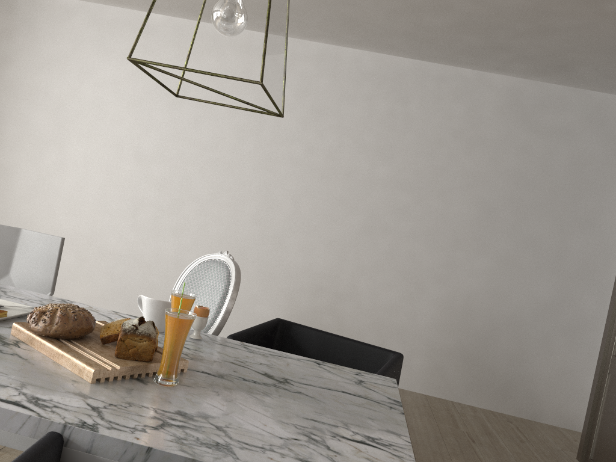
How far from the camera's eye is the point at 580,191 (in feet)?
12.4

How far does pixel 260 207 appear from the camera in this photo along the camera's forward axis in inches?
158

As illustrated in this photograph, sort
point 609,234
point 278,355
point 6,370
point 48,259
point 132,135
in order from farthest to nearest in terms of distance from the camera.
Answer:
point 132,135 → point 609,234 → point 48,259 → point 278,355 → point 6,370

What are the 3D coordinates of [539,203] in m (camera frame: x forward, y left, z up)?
(3.80, -1.65, 0.19)

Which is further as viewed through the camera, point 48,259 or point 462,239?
point 462,239

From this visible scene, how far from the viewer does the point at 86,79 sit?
4176 mm

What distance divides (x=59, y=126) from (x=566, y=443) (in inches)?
169

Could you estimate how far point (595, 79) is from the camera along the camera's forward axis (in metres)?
3.57

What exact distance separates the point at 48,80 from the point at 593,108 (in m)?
4.10

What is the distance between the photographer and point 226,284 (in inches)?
81.5

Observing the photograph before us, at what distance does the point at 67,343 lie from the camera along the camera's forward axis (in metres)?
1.24

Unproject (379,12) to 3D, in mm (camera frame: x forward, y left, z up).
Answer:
(3248, -438, 1331)

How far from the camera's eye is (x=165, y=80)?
4.11m

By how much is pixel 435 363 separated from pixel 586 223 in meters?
1.46

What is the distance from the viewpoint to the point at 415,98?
3.91 m

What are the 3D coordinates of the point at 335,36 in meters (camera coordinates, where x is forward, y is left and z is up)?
(3.81, -0.20, 1.38)

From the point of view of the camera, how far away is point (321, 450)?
102cm

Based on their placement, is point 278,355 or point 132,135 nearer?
point 278,355

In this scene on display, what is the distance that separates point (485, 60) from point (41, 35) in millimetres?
3394

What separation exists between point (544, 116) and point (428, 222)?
1.12m

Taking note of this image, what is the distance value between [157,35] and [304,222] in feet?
6.07

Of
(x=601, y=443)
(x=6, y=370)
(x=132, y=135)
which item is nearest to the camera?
(x=6, y=370)
